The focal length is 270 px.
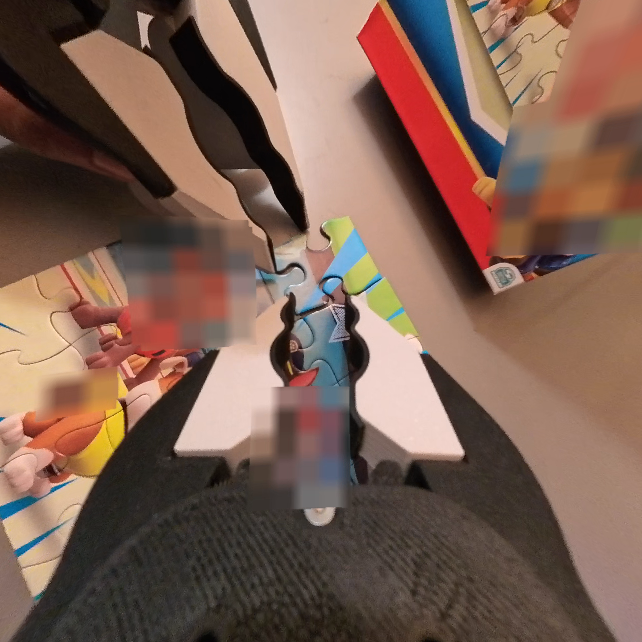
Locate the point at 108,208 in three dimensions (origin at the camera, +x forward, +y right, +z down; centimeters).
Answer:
(15.7, -12.4, -6.6)

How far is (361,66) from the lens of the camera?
192 millimetres

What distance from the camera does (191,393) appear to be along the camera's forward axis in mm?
77

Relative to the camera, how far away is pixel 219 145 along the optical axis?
0.144 m

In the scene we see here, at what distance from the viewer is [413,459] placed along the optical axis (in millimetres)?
62

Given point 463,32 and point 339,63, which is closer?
point 463,32

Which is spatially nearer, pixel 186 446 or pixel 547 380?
pixel 186 446

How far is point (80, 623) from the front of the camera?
0.038 m

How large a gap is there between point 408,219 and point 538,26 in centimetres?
9.4

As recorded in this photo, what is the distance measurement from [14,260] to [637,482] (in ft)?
1.289

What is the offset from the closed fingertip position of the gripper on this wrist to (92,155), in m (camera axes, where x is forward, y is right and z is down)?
(-0.048, -0.089, -0.050)

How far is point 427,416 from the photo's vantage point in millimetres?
72

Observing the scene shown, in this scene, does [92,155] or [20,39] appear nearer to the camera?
[20,39]

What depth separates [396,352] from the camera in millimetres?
93

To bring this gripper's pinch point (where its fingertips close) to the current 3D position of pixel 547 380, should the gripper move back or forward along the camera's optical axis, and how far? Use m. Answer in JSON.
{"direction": "forward", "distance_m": 0.022}

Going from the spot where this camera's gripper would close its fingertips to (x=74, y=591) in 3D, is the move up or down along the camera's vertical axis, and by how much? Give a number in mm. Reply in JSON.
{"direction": "down", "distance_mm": 58}

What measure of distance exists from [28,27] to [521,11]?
0.180 meters

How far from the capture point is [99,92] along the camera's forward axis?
0.253ft

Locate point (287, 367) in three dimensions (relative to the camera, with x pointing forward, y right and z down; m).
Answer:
(0.156, -0.019, 0.027)

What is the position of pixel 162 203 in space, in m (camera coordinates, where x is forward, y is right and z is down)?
(0.103, -0.061, -0.045)

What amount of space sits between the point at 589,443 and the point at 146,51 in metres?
0.304

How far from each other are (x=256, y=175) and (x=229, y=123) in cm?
4.1

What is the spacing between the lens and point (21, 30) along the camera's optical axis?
0.065 m

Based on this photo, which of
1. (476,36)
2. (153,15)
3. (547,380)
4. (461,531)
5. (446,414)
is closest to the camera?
(461,531)

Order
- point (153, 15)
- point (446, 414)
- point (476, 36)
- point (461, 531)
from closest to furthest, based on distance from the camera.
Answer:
point (461, 531) → point (446, 414) → point (153, 15) → point (476, 36)

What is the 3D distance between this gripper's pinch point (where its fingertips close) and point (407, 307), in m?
0.058

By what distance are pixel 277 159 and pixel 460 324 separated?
0.471 feet
